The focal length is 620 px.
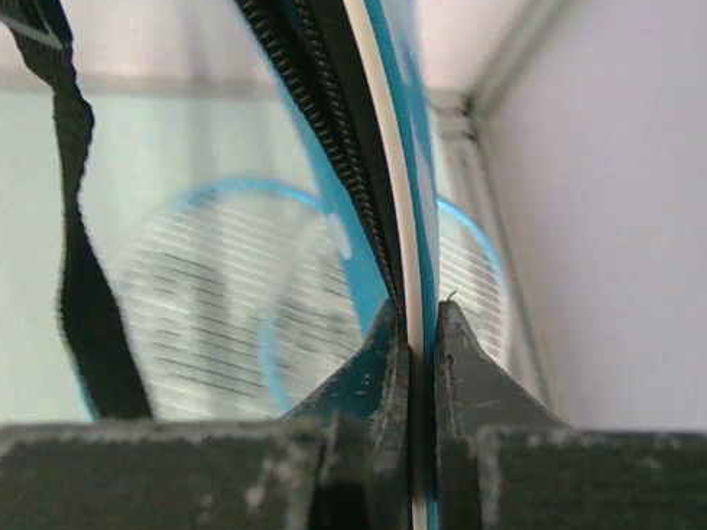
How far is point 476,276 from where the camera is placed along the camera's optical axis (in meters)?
0.540

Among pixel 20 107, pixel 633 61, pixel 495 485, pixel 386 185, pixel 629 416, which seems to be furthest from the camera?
pixel 20 107

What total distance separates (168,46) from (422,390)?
19.90 inches

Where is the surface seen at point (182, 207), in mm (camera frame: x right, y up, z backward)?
(-132, 46, -505)

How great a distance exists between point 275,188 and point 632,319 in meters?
0.306

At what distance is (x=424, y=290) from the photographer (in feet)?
0.370

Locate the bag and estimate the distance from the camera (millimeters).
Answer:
(378, 49), 96 millimeters

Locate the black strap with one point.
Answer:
(74, 194)

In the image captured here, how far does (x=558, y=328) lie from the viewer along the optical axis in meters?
0.547

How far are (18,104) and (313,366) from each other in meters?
0.310

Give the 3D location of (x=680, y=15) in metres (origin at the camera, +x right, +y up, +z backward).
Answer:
(0.221, 0.169, -0.390)

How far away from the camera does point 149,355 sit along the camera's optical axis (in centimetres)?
45.6

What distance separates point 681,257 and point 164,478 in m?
0.443

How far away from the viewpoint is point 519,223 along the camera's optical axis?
0.590 metres

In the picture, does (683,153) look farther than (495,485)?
Yes

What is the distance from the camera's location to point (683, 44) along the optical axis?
0.390m

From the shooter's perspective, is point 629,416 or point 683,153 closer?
point 683,153

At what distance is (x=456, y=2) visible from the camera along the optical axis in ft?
1.732

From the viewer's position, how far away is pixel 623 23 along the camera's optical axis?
44.2cm
